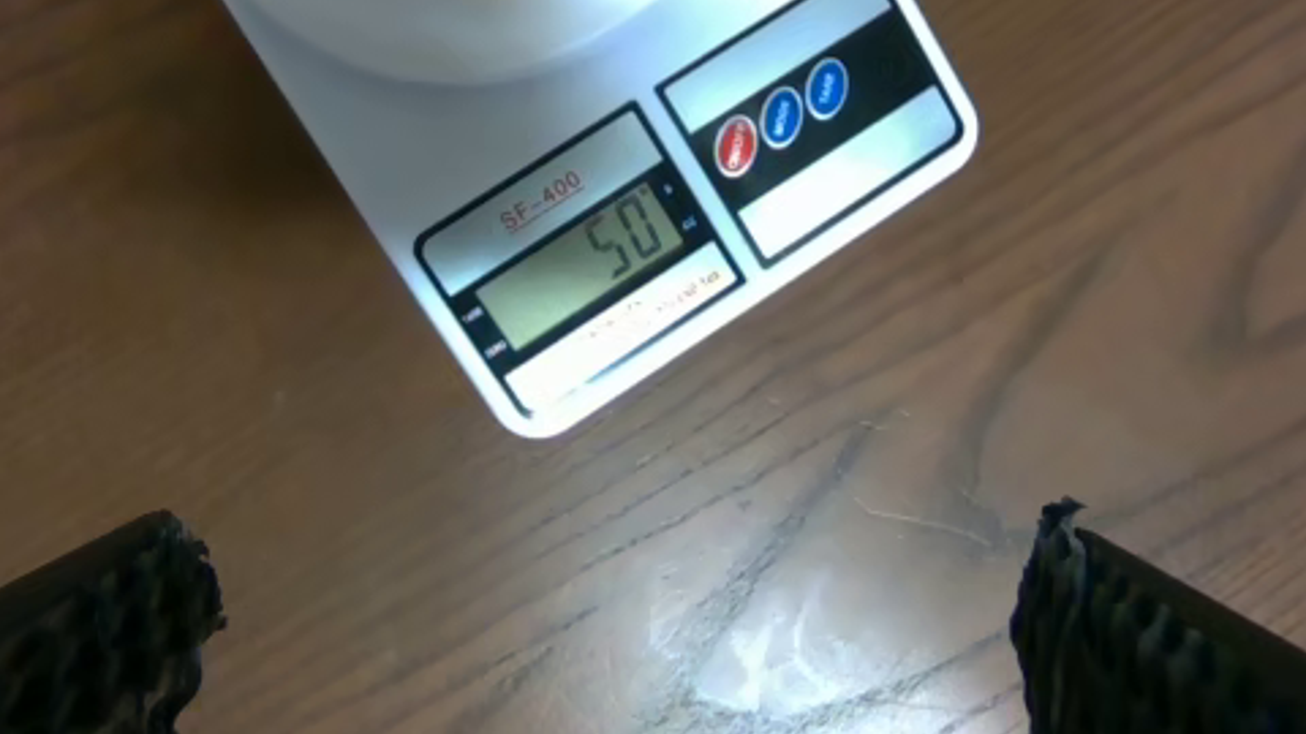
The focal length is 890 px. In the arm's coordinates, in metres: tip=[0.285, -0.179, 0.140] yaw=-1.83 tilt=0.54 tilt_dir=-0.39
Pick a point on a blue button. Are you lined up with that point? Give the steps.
Blue button: at (828, 80)
Where the gripper would land: (576, 433)
Offset right in the image ≈ 0.064 m
Offset up in the image ≈ 0.094 m
Image right, in the arm's axes = (cos(yaw), sin(yaw)) = (cos(-1.83), sin(-1.83)) = (-0.256, -0.967)
Image up, in the arm's axes = (-sin(yaw), cos(yaw)) = (0.967, -0.256)
Move = offset right × image right + offset up × image up = 0.064 × (-0.256, -0.967) + 0.094 × (0.967, -0.256) = (0.075, -0.086) m
Target = tip + move = (0.285, -0.179) + (0.075, -0.086) = (0.360, -0.265) m
Length of the move = √(0.075² + (-0.086)²) = 0.114 m
Lined up (within 0.02 m)? 0.114 ≥ 0.02, so no
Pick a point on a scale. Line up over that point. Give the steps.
Scale: at (599, 194)
Where the gripper would land: (576, 433)
Offset right in the image ≈ 0.005 m
Offset up in the image ≈ 0.062 m
Image right, in the arm's axes = (cos(yaw), sin(yaw)) = (cos(-1.83), sin(-1.83)) = (-0.256, -0.967)
Image up, in the arm's axes = (-sin(yaw), cos(yaw)) = (0.967, -0.256)
Move = offset right × image right + offset up × image up = 0.005 × (-0.256, -0.967) + 0.062 × (0.967, -0.256) = (0.059, -0.021) m
Target = tip + move = (0.285, -0.179) + (0.059, -0.021) = (0.344, -0.200) m
Length of the move = √(0.059² + (-0.021)²) = 0.063 m
Lined up to begin with (within 0.02 m)? 0.063 ≥ 0.02, so no
